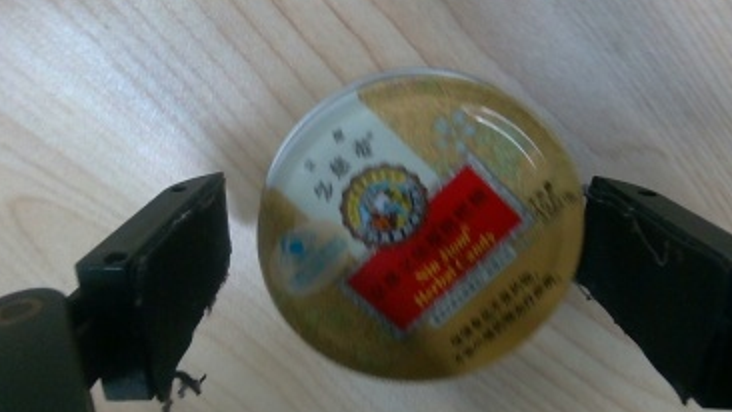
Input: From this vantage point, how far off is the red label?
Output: 9.5 cm
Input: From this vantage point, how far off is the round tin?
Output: 9.2 cm
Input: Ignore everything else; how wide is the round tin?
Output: 6.9 cm
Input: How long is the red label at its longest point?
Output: 3.6 cm
